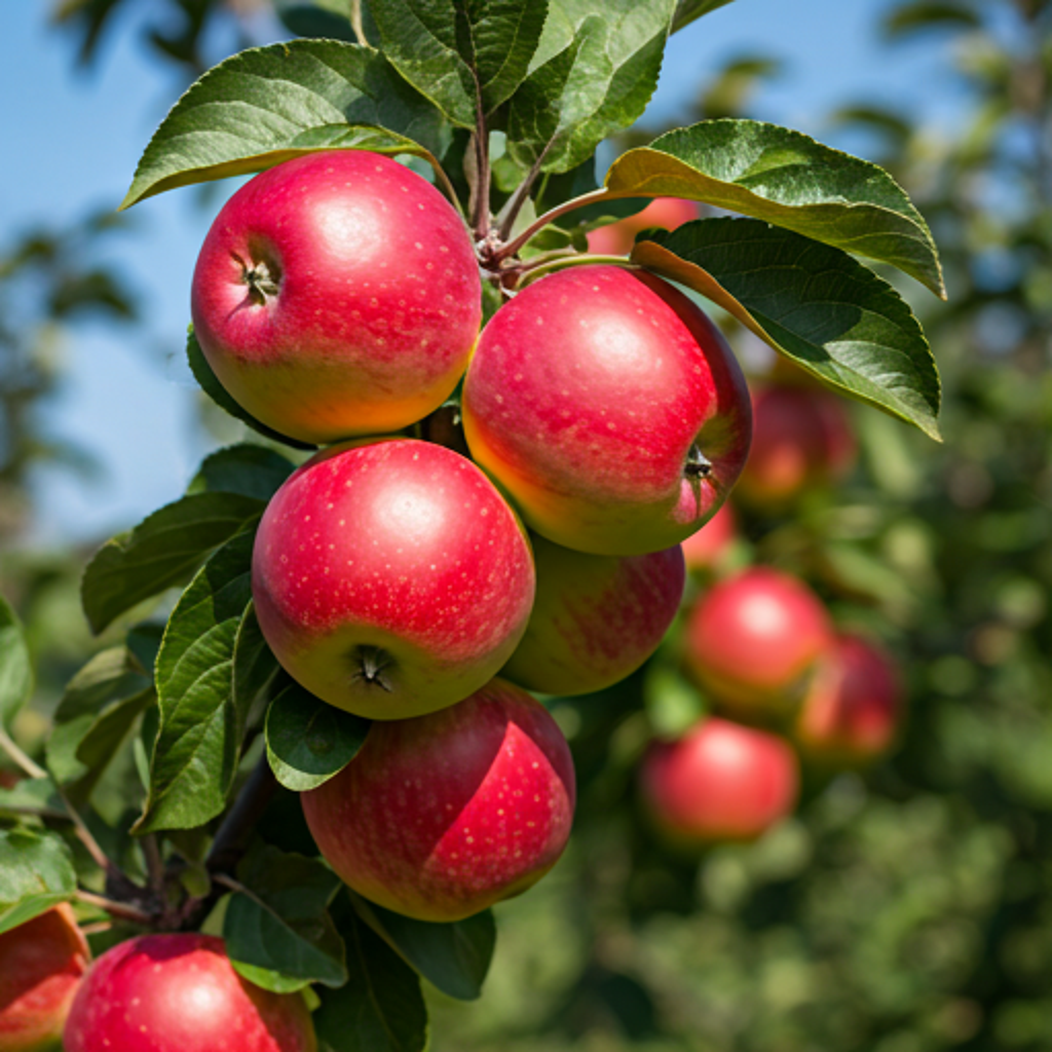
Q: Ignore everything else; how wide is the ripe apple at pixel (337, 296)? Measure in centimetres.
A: 7 centimeters.
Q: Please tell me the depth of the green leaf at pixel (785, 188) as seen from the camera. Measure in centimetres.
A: 41 centimeters.
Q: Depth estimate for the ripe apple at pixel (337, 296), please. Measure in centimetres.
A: 40 centimeters.
